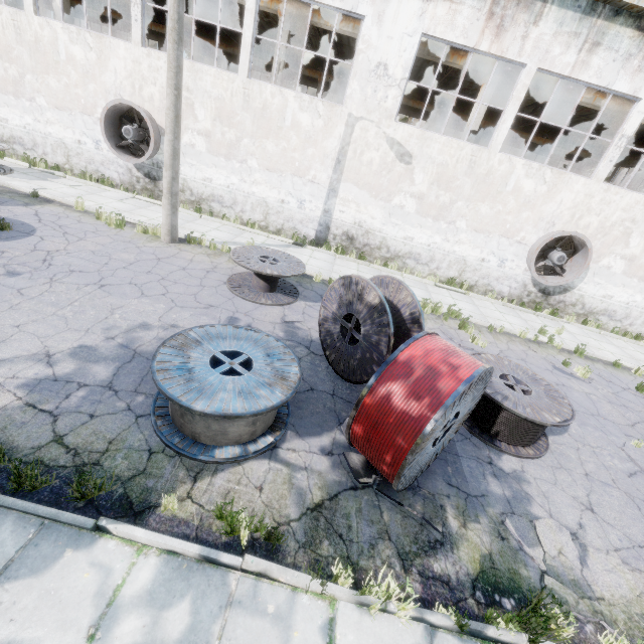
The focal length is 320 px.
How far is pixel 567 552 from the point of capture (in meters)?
4.37

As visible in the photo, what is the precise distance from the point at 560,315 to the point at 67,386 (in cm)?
1762

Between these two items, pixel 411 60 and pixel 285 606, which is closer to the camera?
pixel 285 606

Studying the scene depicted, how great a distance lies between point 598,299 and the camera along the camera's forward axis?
14070 millimetres

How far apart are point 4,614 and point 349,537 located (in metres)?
3.17

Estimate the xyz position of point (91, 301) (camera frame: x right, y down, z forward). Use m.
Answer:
(-4.75, -0.42, 6.62)

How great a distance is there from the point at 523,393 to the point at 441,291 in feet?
24.9

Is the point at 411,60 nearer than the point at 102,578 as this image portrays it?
No

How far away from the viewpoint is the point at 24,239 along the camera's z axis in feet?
26.8

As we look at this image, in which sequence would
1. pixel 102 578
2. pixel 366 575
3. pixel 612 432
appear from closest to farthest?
1. pixel 102 578
2. pixel 366 575
3. pixel 612 432

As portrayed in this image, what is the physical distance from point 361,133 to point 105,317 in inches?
434

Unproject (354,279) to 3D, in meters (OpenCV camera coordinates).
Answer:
(0.60, -0.79, 5.94)

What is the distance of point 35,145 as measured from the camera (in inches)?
552

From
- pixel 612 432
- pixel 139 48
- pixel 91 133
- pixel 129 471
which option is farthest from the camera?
pixel 91 133

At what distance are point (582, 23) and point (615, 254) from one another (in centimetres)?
822

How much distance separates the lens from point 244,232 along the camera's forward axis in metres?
13.5

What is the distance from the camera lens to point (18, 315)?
571 centimetres

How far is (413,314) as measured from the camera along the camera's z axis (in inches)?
235

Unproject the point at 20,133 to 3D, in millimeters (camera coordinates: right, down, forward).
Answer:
(-12993, -8134, 13883)

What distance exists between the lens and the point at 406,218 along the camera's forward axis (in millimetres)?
13547

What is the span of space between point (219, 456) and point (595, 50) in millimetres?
16092

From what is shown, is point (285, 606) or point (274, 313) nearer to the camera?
point (285, 606)

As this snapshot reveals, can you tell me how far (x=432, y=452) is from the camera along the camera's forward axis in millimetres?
4566
